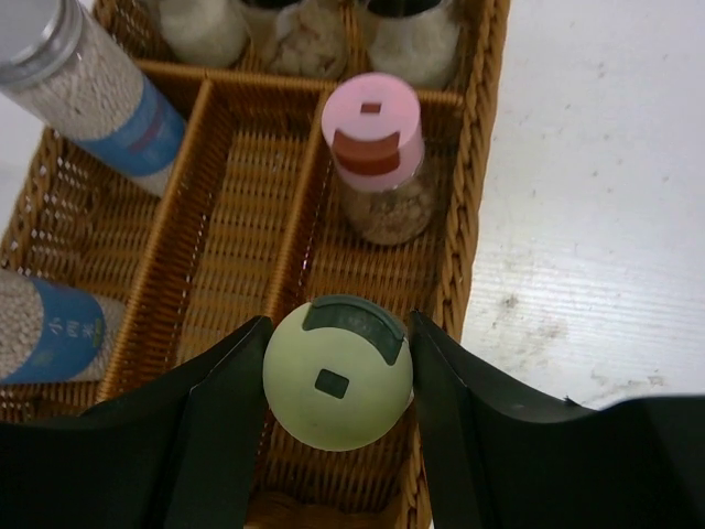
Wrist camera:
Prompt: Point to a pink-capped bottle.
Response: (x=371, y=149)

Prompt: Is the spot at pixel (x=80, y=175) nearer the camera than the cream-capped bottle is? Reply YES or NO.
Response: NO.

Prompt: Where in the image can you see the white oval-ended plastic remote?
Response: I don't see any white oval-ended plastic remote in this image.

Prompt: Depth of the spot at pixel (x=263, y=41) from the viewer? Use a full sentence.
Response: The spot at pixel (x=263, y=41) is at a depth of 283 millimetres.

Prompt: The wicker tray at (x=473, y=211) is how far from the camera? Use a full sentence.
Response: The wicker tray at (x=473, y=211) lies at roughly 239 millimetres from the camera.

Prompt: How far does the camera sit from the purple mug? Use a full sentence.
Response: I don't see a purple mug.

